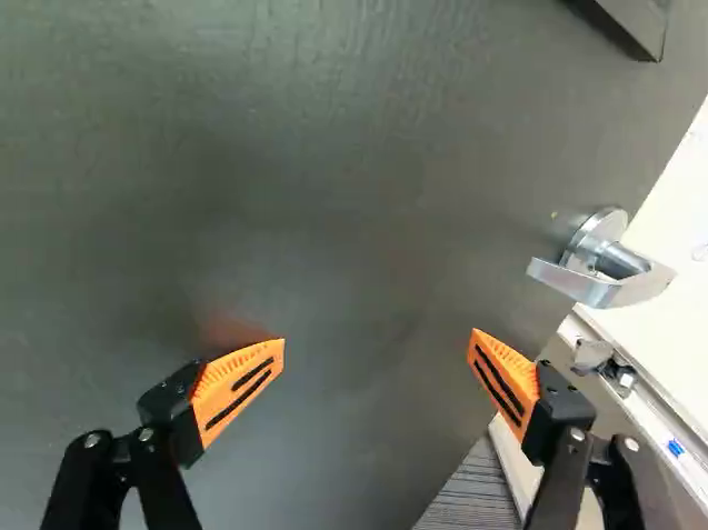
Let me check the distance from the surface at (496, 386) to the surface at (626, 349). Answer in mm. 743
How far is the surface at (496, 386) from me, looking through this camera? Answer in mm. 140
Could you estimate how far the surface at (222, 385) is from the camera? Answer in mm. 128
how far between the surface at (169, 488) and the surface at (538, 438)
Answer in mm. 141
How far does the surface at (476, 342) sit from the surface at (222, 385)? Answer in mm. 150
